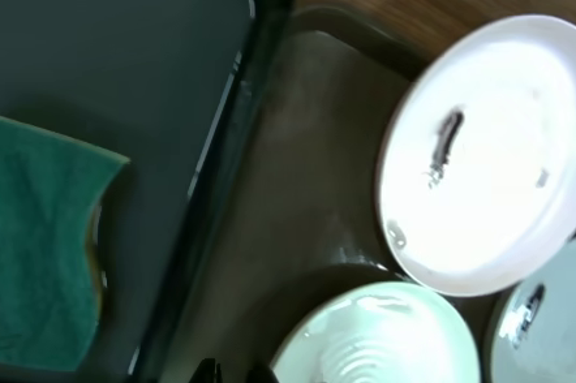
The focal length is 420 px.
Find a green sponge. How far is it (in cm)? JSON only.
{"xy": [31, 176], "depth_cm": 19.3}
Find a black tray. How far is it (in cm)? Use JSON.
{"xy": [115, 70], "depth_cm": 22.2}
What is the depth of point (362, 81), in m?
0.27
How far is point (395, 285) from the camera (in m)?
0.28
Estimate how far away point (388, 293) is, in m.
0.28
